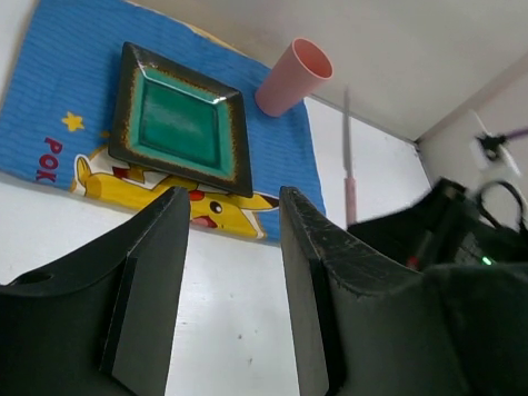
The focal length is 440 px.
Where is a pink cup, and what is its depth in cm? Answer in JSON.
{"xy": [304, 67], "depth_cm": 67.3}
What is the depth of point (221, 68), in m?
0.74
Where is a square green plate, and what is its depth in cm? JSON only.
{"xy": [180, 120], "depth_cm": 61.5}
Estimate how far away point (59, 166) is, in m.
0.47
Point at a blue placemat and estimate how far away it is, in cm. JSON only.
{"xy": [49, 137], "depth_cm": 48.3}
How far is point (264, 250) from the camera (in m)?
0.58
